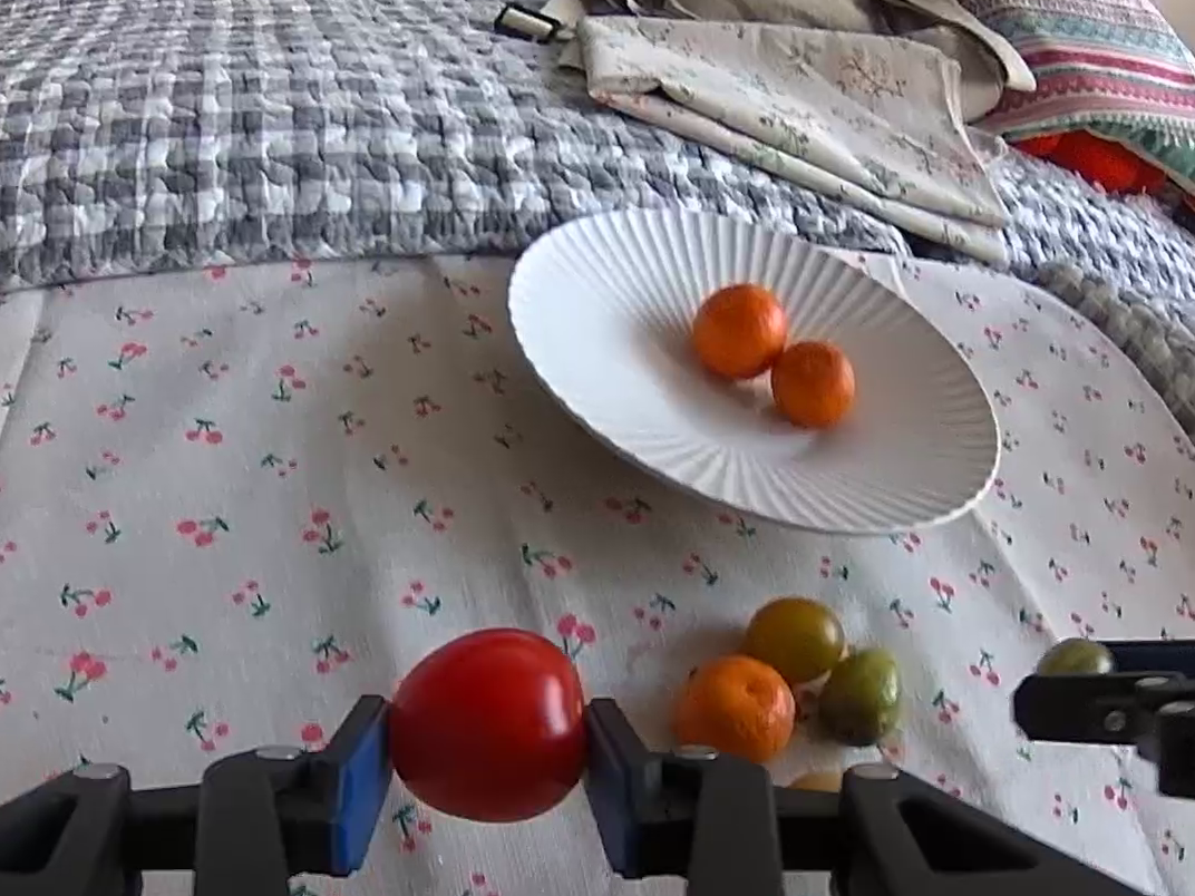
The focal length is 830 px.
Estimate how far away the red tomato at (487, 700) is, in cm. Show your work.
Actual size ≈ 3.3 cm
Endpoints: (487, 631), (487, 821)
Size in the image = 821 - 631 = 190 px
Depth = focal length × actual size / size in the image = 830 × 3.3 / 190 = 14.4 cm
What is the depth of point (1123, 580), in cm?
30.4
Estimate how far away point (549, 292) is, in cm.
33.4
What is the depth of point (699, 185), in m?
0.426
